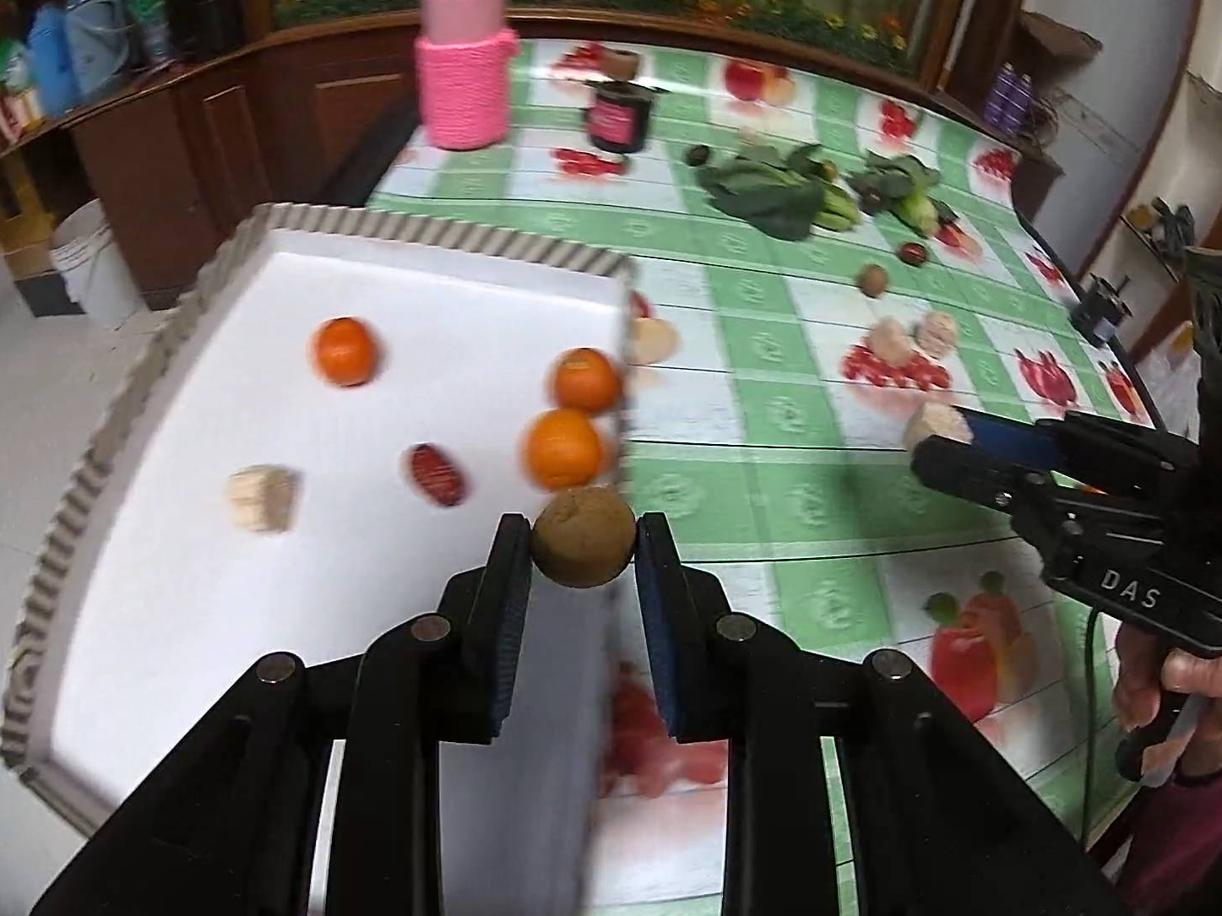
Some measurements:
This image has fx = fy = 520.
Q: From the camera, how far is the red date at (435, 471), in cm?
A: 19.8 cm.
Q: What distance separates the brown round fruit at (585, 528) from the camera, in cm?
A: It's about 11.0 cm away.
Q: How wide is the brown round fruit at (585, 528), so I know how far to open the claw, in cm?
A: Somewhere near 2.3 cm.
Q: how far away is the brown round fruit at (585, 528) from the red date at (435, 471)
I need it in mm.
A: Best guess: 105 mm.
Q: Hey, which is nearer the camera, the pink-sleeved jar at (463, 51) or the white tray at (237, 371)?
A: It looks like the white tray is nearer.
